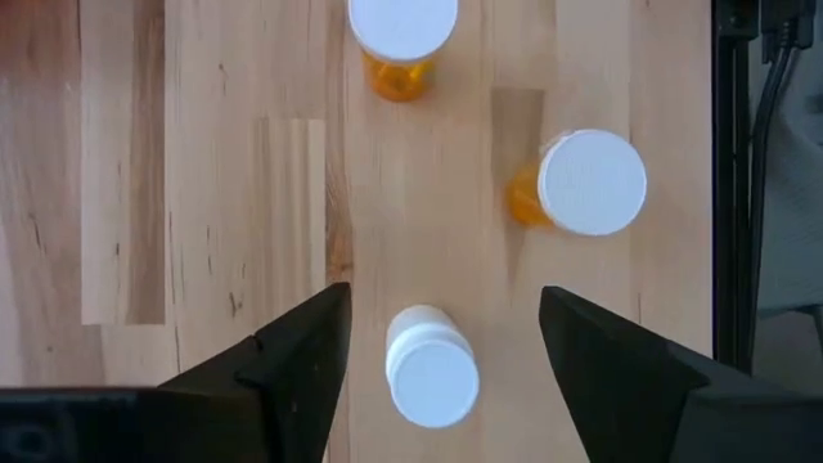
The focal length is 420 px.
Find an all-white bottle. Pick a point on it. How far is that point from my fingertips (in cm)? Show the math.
Where the fingertips would meet: at (453, 308), depth ≈ 11.0 cm
All-white bottle: at (434, 371), depth ≈ 16.5 cm
Forward = object depth - fingertip depth = 16.5 - 11.0 = 5.5 cm
Right of the fingertips ≈ -0.2 cm
Down from the fingertips ≈ 3.5 cm
Distance = √(forward² + right² + down²) = √(5.5² + (-0.2)² + 3.5²) = 6.5 cm
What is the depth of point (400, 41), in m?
0.17
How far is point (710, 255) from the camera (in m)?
0.24
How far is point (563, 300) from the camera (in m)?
0.10
